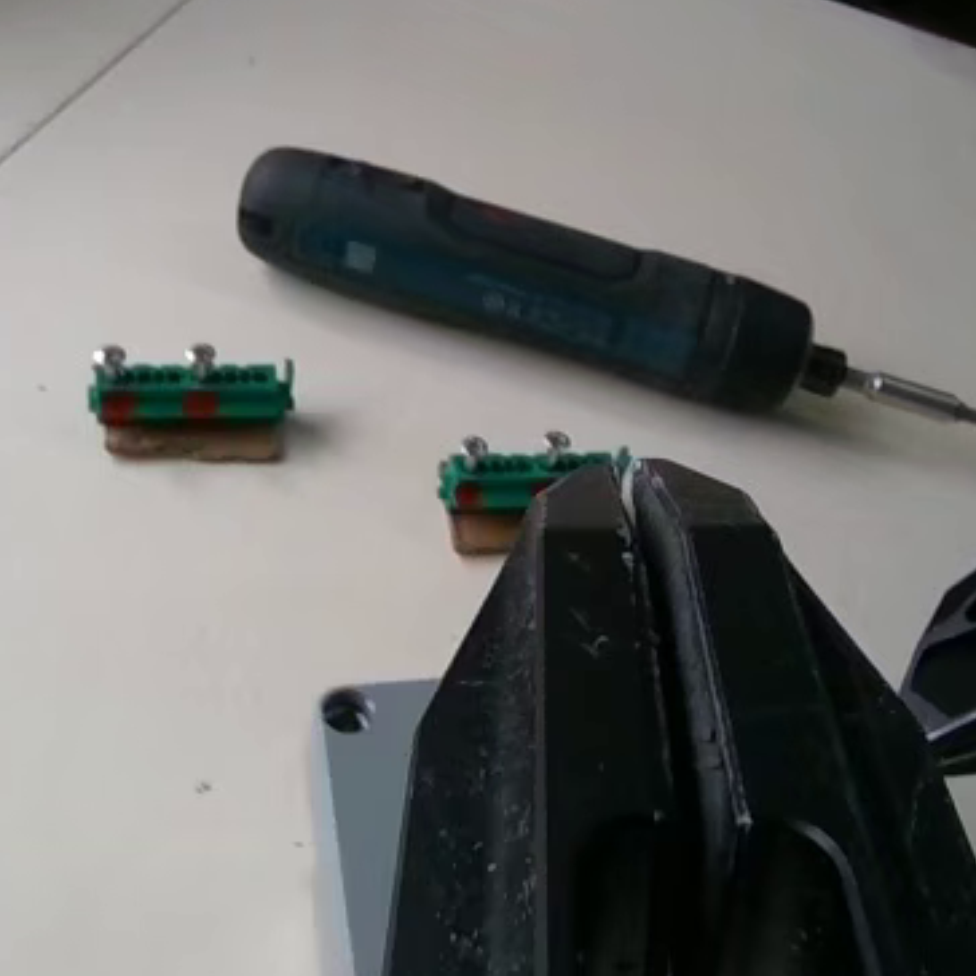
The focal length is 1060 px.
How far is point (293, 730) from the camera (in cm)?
22.1
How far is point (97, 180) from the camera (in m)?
0.335
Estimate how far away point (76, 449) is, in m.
0.259
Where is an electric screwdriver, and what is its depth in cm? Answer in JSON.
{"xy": [553, 282], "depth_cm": 30.6}
